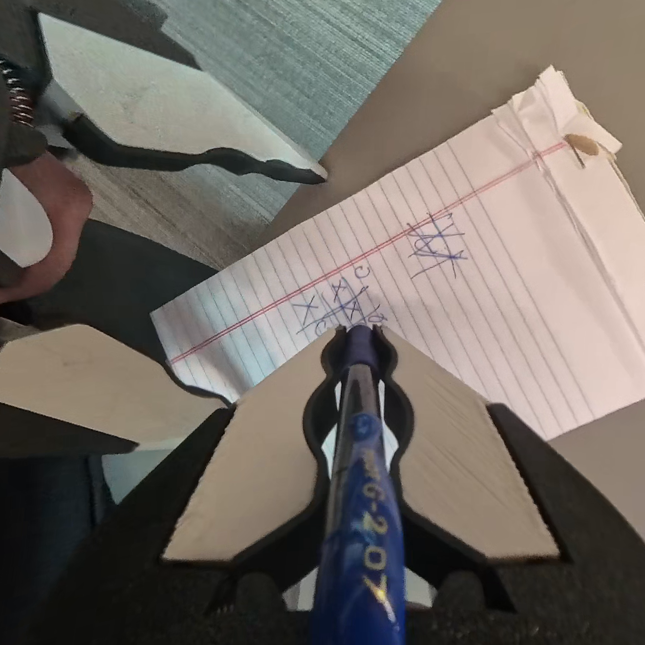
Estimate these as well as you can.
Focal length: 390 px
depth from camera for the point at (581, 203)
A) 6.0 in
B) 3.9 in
A) 6.0 in
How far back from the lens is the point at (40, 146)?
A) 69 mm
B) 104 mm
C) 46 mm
B) 104 mm
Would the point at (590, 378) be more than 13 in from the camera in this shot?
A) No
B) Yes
A) No
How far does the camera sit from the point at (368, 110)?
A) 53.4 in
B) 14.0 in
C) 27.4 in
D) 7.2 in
D) 7.2 in
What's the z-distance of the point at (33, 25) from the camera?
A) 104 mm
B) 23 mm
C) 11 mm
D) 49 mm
A) 104 mm
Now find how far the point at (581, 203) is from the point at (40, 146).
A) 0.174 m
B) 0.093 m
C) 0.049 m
A) 0.174 m
